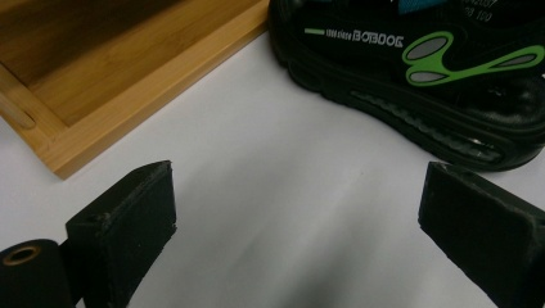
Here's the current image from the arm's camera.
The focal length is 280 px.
[request] Ranking the spot at (492, 293) and the spot at (88, 37) by distance from the camera, which comes out farther?
(A) the spot at (492, 293)
(B) the spot at (88, 37)
[reply] B
[request] The spot at (337, 26) is how far from the camera?
(A) 24.4 cm
(B) 15.4 cm
(C) 38.8 cm
(D) 9.7 cm
[reply] B
[request] Tell me how far into the scene the spot at (336, 208) sits, measured from the camera.
(A) 15.1 cm
(B) 26.4 cm
(C) 46.0 cm
[reply] A
[request] Camera-to-spot at (348, 73) range?
(A) 10.2 cm
(B) 16.2 cm
[reply] B
[request] distance between the spot at (336, 208) and the spot at (337, 26)?
(A) 10.0 cm
(B) 18.9 cm
[reply] A
[request] Give the depth of the spot at (312, 211) relative to the camera.
(A) 8.6 cm
(B) 15.0 cm
[reply] B
[request] The spot at (348, 73) and the spot at (312, 211): distance?
(A) 8.2 cm
(B) 4.0 cm
[reply] A
